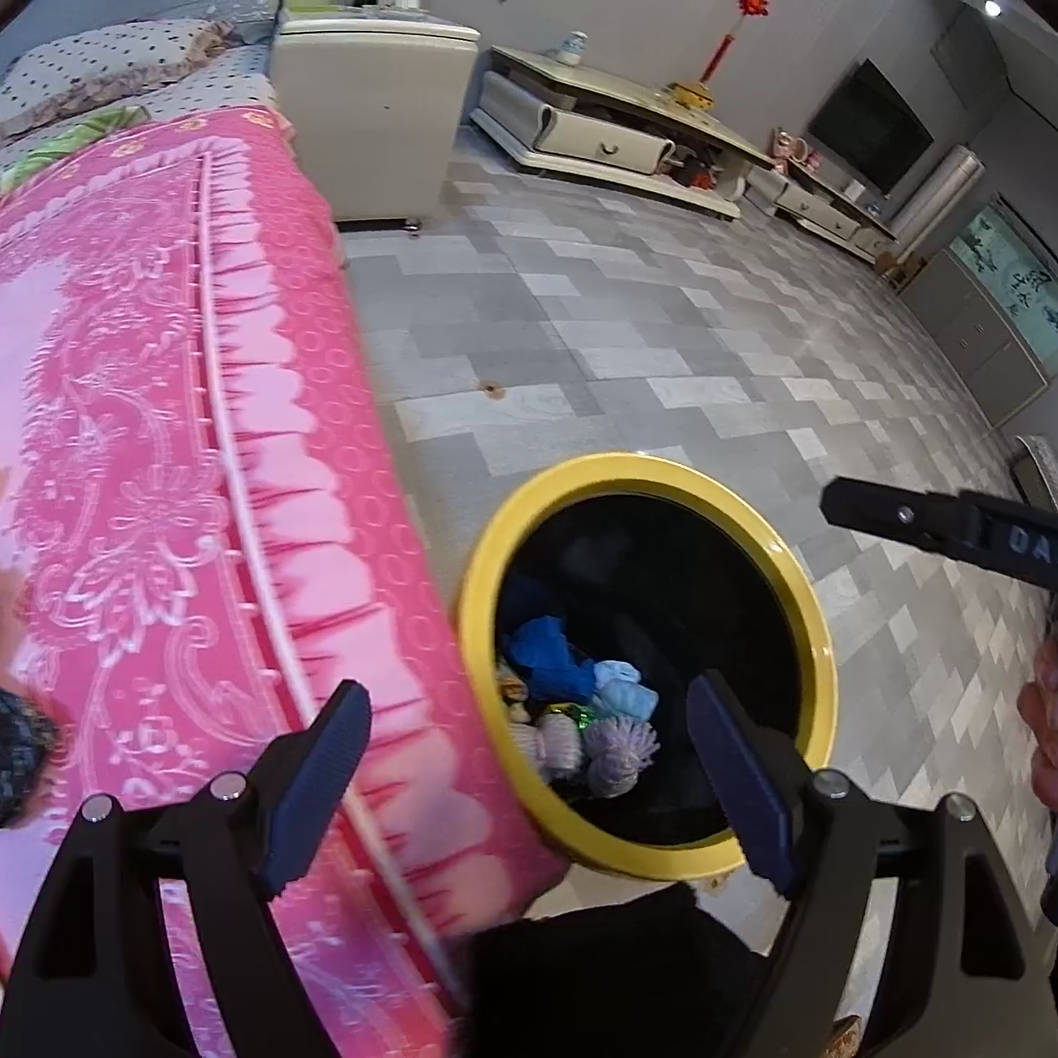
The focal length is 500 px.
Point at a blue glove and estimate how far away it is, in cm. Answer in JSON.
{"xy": [545, 651], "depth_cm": 48.1}
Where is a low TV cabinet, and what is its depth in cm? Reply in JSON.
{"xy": [609, 137], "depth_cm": 142.5}
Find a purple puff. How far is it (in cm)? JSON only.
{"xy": [620, 745], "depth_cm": 39.2}
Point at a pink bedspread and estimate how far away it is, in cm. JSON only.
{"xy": [120, 406], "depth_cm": 18.1}
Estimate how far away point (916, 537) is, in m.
0.131
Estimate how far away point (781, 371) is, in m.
1.419
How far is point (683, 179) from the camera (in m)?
1.787
